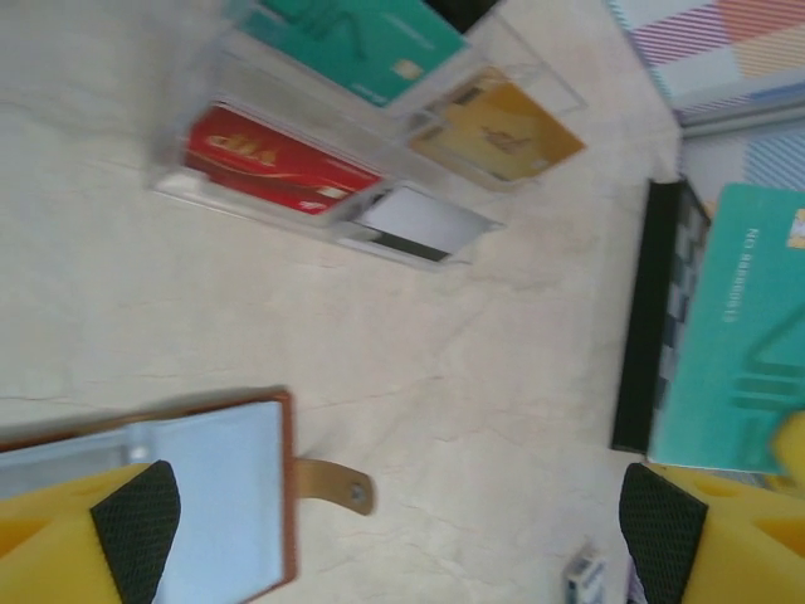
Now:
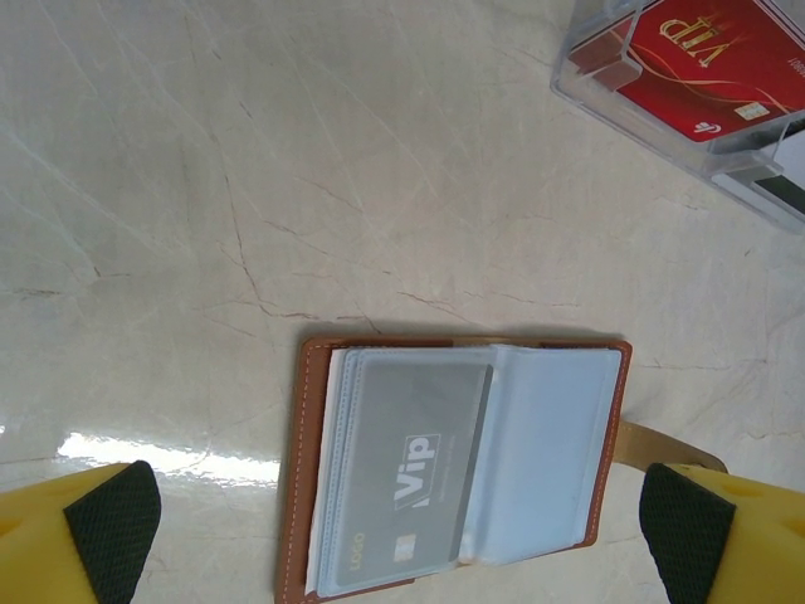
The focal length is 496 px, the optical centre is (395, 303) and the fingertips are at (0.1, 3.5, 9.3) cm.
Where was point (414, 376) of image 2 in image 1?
[26, 475]
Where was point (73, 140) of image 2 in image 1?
out of view
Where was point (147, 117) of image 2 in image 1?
out of view
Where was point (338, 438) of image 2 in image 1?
out of view
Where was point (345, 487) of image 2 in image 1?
out of view
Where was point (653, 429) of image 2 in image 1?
[327, 461]
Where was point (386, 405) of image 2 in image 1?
out of view
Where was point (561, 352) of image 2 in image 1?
[209, 416]
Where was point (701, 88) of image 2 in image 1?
[279, 179]
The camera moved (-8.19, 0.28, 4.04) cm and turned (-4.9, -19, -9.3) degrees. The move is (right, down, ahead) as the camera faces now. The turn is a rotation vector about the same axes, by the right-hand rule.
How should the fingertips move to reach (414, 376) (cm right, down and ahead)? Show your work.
Same point in image 1: (26, 475)
Lens distortion: small
With the camera's turn undone = (26, 475) rotated by (4.9, 19, 9.3) degrees = (226, 367)
Shift in x = 226 - 414 = -188 px
Pixels from centre = 226 - 395 = -169 px
Depth = (focal length * move right - pixels from centre * move ahead) / shift = (496 * (-8.19) - (-169) * 4.04) / (-188) = (-4062.24 - (-682.76)) / (-188) = -3379.48 / (-188) = 18.0 cm
Right of the camera = (x - centre x) * depth / focal length = (414 - 395) * 18.0 / 496 = 0.7 cm
Down from the camera = (y - centre y) * depth / focal length = (376 - 303) * 18.0 / 496 = 2.6 cm
Offset = (right, down, depth) - fingertips = (0.7, 2.6, 18.0) - (0.1, 3.5, 9.3) = (0.6, -0.9, 8.7) cm
Between the fingers? no
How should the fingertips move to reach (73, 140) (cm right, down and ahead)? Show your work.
Same point in image 1: out of view, so can't triangulate
Depth by eye: about 12.8 cm
Right of the camera = (x - centre x) * depth / focal length = (73 - 395) * 12.8 / 496 = -8.3 cm
Down from the camera = (y - centre y) * depth / focal length = (140 - 303) * 12.8 / 496 = -4.2 cm
Offset = (right, down, depth) - fingertips = (-8.3, -4.2, 12.8) - (0.1, 3.5, 9.3) = (-8.4, -7.7, 3.5) cm
Between the fingers? no
